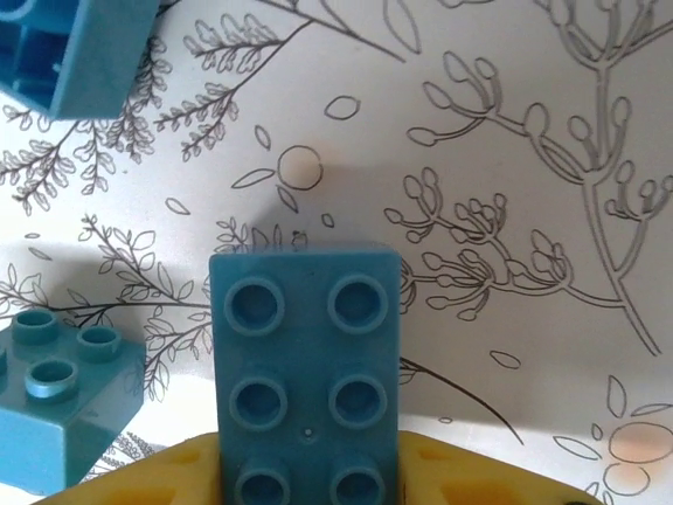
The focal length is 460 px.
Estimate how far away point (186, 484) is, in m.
0.070
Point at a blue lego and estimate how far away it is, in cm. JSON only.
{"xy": [307, 318], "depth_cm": 7.9}
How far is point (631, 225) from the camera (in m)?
0.084
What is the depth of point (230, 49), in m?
0.085
